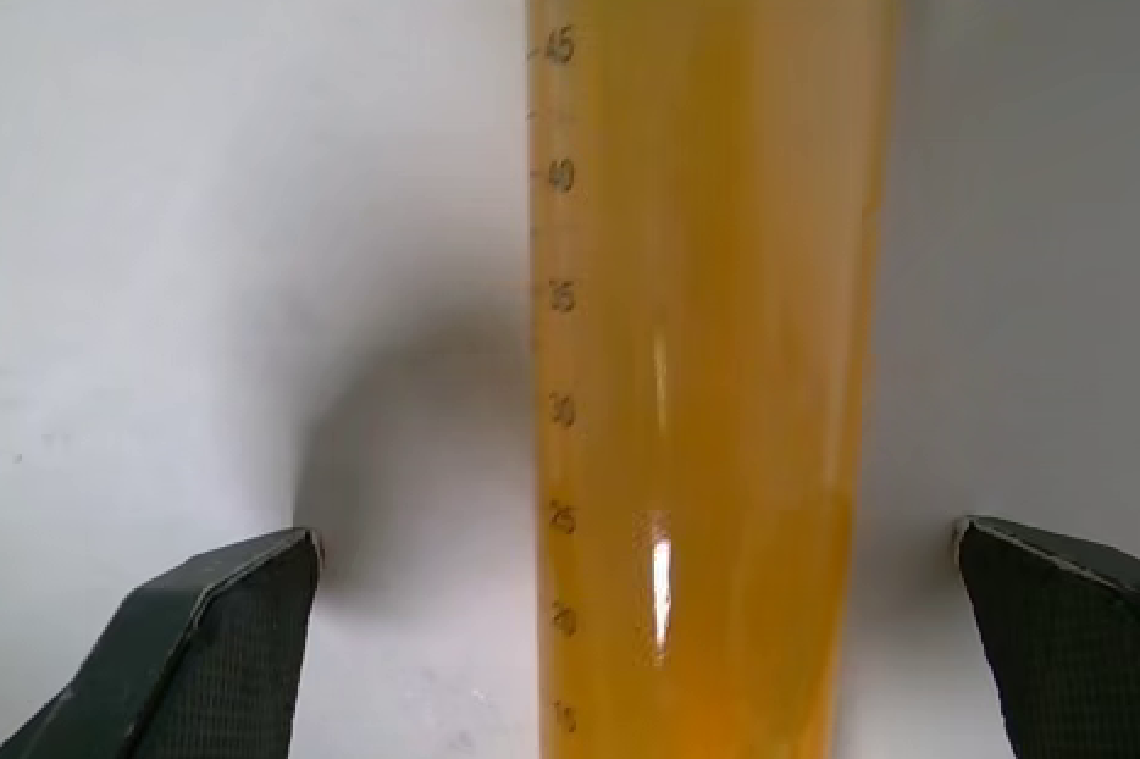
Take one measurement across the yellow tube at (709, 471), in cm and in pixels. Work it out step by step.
Actual size ≈ 2.9 cm
Endpoints: (538, 471), (855, 471)
Apparent size = 855 − 538 = 317 px
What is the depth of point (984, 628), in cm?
9.3
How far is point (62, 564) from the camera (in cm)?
11.1
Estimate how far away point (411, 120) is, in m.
0.096
